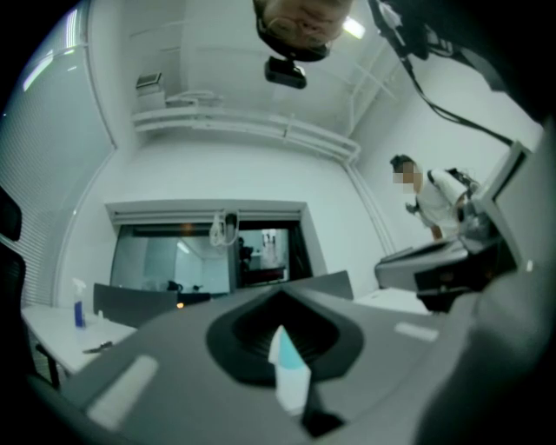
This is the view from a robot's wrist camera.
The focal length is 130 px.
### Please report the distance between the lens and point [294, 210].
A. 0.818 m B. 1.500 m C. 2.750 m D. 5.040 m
B. 1.500 m

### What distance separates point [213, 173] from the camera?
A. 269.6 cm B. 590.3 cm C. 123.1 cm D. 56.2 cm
C. 123.1 cm

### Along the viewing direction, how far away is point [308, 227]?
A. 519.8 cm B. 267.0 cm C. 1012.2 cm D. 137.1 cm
D. 137.1 cm

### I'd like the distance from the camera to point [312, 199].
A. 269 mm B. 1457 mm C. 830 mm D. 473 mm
B. 1457 mm

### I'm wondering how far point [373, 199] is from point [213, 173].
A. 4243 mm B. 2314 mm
B. 2314 mm

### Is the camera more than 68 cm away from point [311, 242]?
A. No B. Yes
B. Yes

